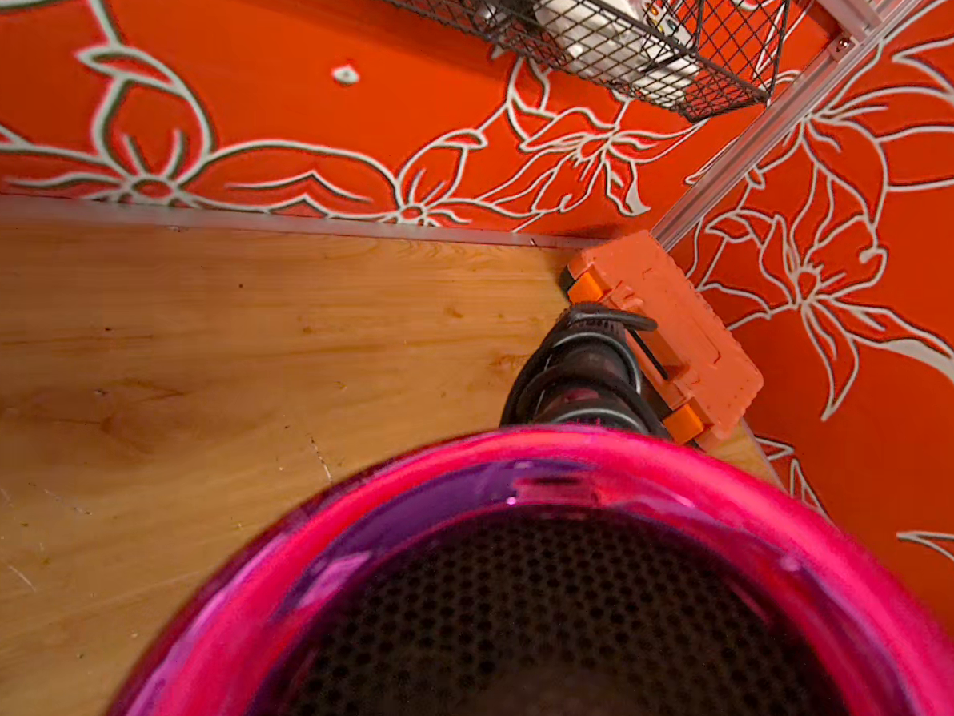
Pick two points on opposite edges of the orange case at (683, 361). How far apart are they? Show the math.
Actual size ~ 26.2 cm
Edges: (599, 247), (734, 429)
Size in pixels = sqrt((734 - 599)**2 + (429 - 247)**2) = 227 px
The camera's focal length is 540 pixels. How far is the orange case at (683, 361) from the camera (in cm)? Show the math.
Distance from the camera = focal length * actual size / size in pixels = 540 * 26.2 / 227 = 62.3 cm
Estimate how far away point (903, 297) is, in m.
0.69
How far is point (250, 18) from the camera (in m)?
0.36
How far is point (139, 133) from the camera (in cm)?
37.8
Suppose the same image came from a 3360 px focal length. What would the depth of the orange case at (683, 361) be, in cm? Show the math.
Distance from the camera = focal length * actual size / size in pixels = 3360 * 26.2 / 227 = 387.8 cm
